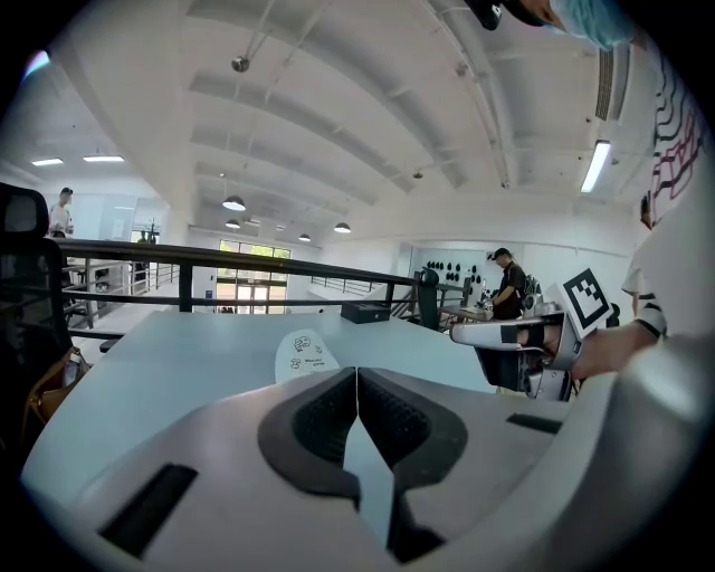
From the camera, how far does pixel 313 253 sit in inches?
288.03

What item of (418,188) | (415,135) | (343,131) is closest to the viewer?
(415,135)

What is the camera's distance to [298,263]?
892 mm

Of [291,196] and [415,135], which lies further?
[291,196]

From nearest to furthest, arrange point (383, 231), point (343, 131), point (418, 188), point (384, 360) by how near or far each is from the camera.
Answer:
point (384, 360)
point (343, 131)
point (418, 188)
point (383, 231)

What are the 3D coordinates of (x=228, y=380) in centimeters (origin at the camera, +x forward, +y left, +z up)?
(26.5, 25.7, -18.9)

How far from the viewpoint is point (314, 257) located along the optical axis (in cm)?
740.2

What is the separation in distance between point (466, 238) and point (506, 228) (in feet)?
3.186

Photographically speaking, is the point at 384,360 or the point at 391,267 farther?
the point at 391,267

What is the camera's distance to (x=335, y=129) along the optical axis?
2669 millimetres

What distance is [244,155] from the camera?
297.4cm

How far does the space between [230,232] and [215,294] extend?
7.810ft

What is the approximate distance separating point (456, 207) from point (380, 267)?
2875 millimetres

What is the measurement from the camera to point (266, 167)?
357.9 cm

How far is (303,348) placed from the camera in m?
0.365

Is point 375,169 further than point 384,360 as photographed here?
Yes

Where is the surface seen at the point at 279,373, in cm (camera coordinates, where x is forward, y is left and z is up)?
(29.3, 15.0, -17.1)

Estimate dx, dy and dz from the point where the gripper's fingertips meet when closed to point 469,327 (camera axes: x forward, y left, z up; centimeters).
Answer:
(6.4, -12.4, 0.5)

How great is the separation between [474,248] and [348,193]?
4241mm

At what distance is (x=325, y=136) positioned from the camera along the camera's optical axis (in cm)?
274.7

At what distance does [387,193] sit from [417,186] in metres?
1.066

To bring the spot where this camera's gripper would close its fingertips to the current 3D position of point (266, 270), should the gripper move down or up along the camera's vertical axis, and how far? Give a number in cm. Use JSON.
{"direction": "up", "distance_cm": 13.1}

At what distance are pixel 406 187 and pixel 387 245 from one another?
1.867 metres

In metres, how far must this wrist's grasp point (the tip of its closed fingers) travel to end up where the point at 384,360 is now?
0.413

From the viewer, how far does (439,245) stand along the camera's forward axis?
508.6 centimetres

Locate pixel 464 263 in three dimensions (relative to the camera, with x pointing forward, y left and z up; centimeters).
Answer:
(489.6, -344.4, 74.6)

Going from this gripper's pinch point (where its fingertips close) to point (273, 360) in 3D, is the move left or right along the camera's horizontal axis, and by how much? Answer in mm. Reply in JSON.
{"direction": "left", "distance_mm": 219}
